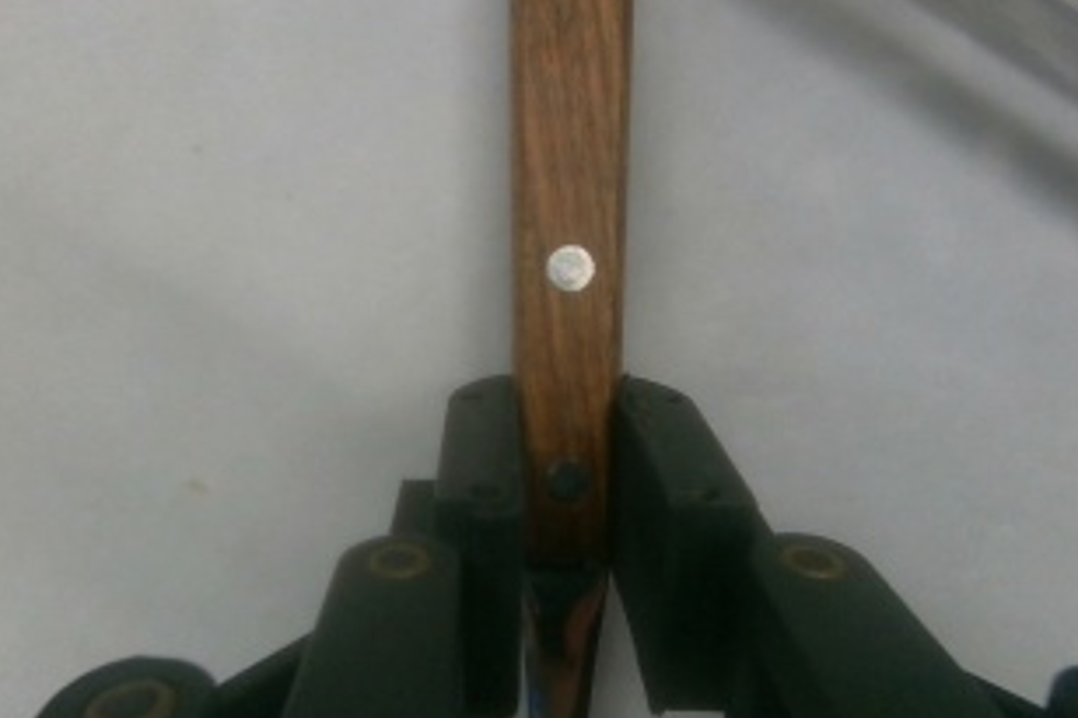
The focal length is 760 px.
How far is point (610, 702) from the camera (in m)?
0.105
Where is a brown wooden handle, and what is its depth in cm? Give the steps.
Pixel: (582, 334)
Edge pixels: (516, 264), (621, 264)
Apparent span = 621 − 516 = 105 px
Actual span ≈ 1.1 cm
Distance from the camera = focal length × actual span / apparent span = 760 × 1.1 / 105 = 8.0 cm
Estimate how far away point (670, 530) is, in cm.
6.9
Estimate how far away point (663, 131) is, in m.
0.111
